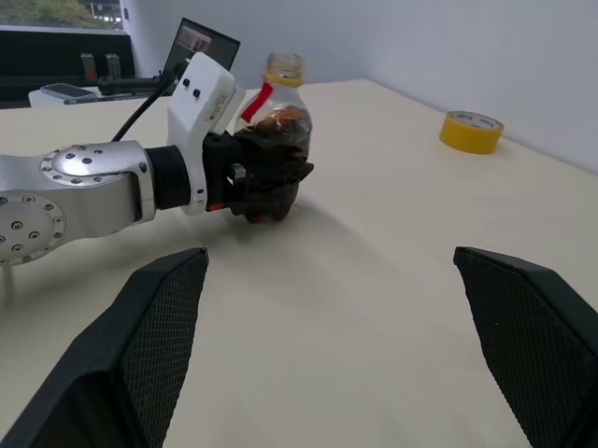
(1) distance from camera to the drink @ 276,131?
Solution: It's 292 mm away.
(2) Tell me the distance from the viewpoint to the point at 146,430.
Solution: Somewhere near 64 mm.
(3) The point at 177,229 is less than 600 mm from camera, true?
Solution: Yes.
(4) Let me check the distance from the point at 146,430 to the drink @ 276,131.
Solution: Roughly 253 mm in a straight line.
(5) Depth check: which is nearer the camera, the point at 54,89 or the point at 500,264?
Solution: That's the point at 500,264.
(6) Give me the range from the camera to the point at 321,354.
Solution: That's 248 mm.
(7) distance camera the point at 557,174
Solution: The camera is 552 mm from the point at 557,174.
